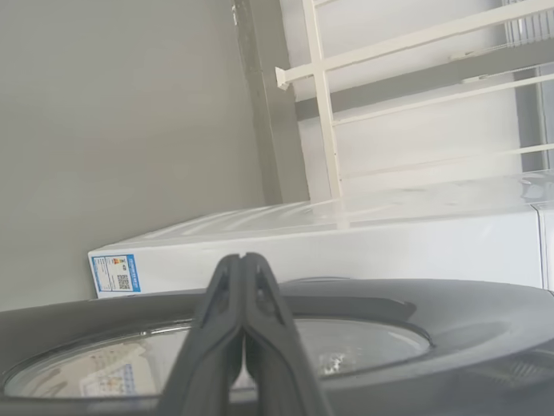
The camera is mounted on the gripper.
- Given the point at (50, 220) and the point at (150, 143), return the one farther from the camera. Answer in JSON.
- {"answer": "point at (150, 143)"}
- Give me the depth of the point at (458, 44). Measure in millimeters. Answer in JSON.
- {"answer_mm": 1011}
- Quick one: depth of the point at (64, 175)? Measure in millimeters. Answer in JSON.
- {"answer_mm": 650}
- 300 mm: is the point at (88, 140) farther than that from the camera? Answer in JSON.
- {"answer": true}
- From where this photo was taken, how far away is the point at (435, 120)? Measure in millimeters. Answer in JSON.
- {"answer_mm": 1075}
